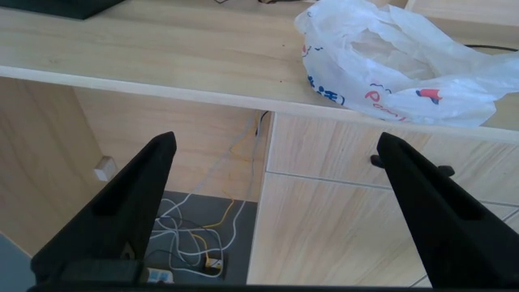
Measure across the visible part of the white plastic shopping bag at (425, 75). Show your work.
True size: about 25.4 cm
Edges: (304, 35), (497, 99)
Size in pixels = sqrt((497 - 304)^2 + (99 - 35)^2) = 203 px
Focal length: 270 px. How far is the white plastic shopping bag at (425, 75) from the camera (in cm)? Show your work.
Distance from the camera = focal length * true size / size in pixels = 270 * 25.4 / 203 = 33.8 cm
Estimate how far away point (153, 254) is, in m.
1.177
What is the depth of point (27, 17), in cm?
51.6
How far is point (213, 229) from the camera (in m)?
1.258
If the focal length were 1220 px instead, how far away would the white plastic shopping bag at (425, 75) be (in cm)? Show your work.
Distance from the camera = focal length * true size / size in pixels = 1220 * 25.4 / 203 = 152.7 cm
